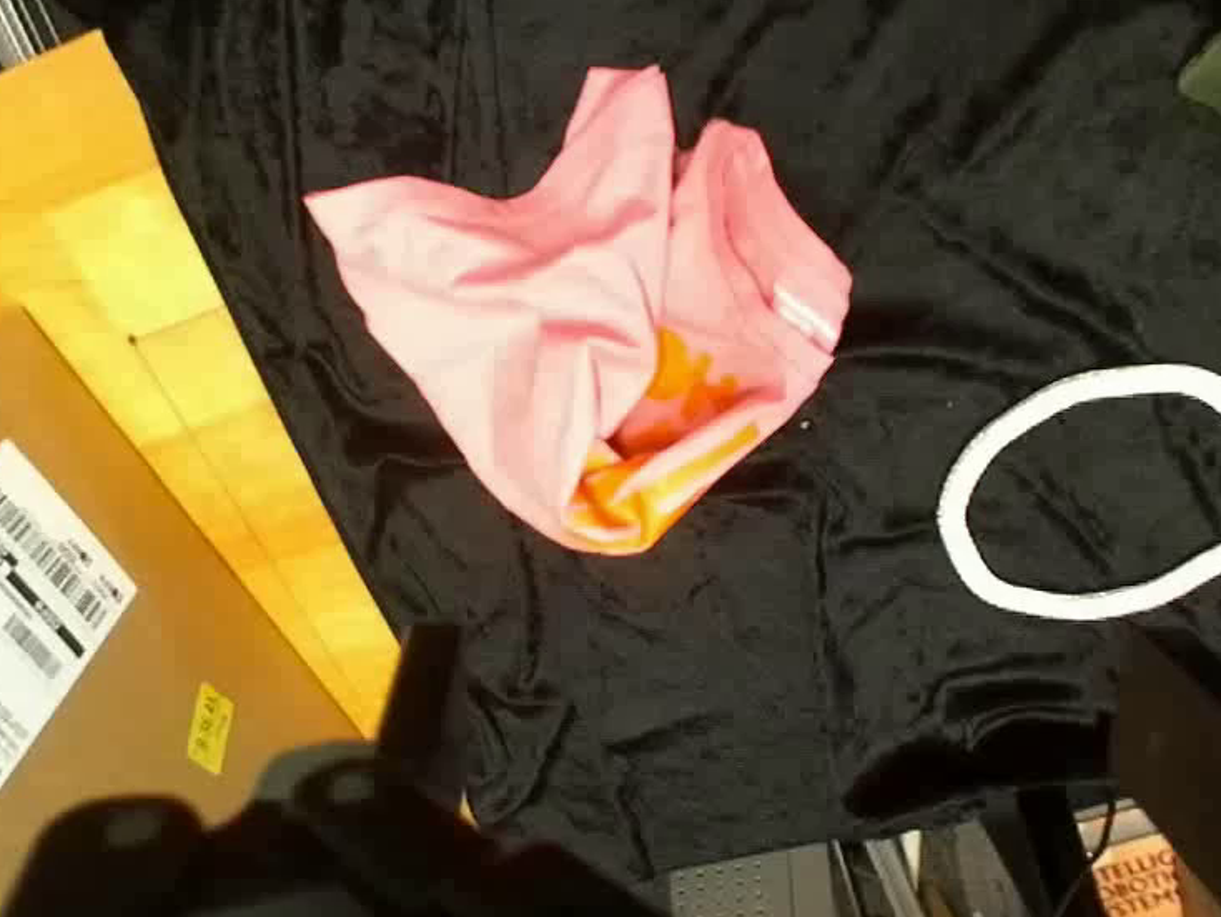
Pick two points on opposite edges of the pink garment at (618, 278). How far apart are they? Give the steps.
True span ≈ 20.3 cm
Endpoints: (432, 402), (772, 178)
Span in pixels = √((772 - 432)² + (402 - 178)²) = 407 px
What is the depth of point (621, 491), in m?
0.58
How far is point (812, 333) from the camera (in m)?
0.54
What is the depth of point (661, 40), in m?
0.56
